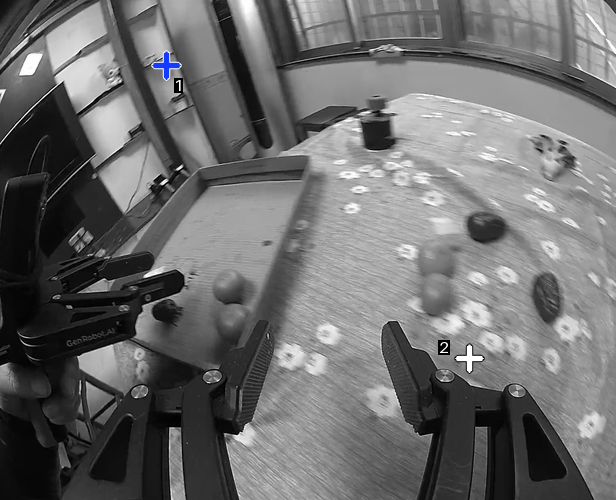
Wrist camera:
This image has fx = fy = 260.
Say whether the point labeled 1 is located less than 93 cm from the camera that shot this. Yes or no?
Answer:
No.
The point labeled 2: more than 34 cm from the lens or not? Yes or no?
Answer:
No.
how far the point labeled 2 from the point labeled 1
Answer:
228.6 cm.
